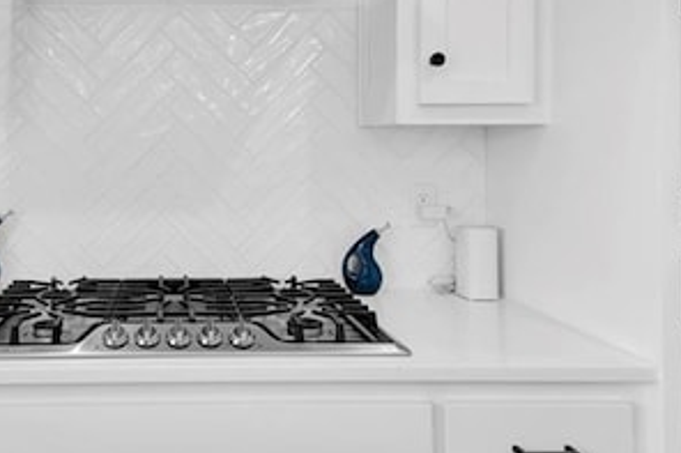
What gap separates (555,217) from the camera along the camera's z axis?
1996mm

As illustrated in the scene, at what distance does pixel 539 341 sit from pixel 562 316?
0.21 m

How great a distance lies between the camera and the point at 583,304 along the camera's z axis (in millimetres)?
1888

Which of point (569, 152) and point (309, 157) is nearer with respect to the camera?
point (569, 152)

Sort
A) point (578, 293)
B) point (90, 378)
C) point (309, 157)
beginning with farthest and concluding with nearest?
point (309, 157) → point (578, 293) → point (90, 378)

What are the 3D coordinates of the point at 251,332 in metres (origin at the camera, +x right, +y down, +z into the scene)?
(-0.19, 0.21, 1.69)

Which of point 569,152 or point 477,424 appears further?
point 569,152

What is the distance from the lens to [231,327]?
1730mm

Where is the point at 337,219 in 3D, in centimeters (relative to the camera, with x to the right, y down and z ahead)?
(-2, -2, 231)

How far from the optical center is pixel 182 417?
1527mm

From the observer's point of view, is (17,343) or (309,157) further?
(309,157)

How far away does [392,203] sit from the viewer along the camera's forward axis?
2343 millimetres

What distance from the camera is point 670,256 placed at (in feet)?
5.27

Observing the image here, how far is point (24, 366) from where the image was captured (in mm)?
1462

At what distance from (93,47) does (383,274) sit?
3.34 feet

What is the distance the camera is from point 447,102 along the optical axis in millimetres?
1942

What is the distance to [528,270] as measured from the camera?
7.05 feet

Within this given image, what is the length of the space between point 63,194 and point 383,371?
3.48 ft

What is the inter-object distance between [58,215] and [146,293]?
14.4 inches

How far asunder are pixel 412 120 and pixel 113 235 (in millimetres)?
867

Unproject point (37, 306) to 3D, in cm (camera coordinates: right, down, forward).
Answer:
(-71, 19, 185)

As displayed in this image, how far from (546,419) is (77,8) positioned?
1.51 m

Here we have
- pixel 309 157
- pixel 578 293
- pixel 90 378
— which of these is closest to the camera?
pixel 90 378
